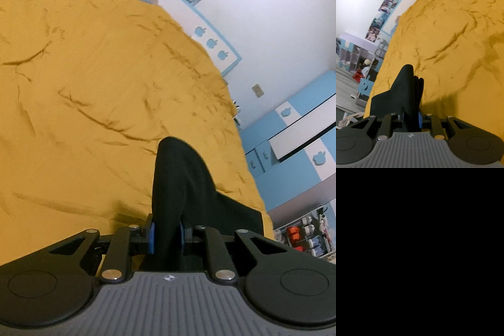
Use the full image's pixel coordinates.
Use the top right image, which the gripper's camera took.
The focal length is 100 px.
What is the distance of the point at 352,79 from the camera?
2.70m

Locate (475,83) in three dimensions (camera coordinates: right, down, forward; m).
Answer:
(0.107, -0.002, 0.165)

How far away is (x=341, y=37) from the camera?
5.333 feet

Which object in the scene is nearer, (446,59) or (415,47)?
(446,59)

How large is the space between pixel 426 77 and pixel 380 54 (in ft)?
6.75

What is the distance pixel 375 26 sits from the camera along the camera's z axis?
5.902 ft

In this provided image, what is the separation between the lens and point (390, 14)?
1.59 meters

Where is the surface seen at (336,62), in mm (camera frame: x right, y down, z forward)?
(-2910, -781, 2388)

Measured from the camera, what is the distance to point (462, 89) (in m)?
0.19

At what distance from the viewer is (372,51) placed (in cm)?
217.1

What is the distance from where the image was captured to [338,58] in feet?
7.64

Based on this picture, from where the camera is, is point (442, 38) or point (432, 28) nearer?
point (442, 38)

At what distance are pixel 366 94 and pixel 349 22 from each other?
1924 mm

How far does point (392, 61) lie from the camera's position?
3.324 ft

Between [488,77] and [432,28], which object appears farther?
[432,28]

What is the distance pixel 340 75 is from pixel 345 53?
0.88 meters

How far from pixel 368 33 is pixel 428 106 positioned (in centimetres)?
250.8

